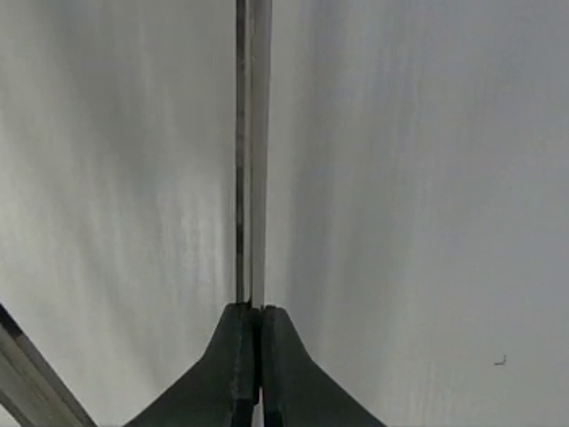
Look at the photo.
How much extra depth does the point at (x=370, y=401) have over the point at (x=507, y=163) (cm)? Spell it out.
three centimetres
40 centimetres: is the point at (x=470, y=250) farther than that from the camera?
nope
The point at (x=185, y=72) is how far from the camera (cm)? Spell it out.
seventeen centimetres
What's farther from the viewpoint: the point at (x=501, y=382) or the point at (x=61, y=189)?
the point at (x=501, y=382)
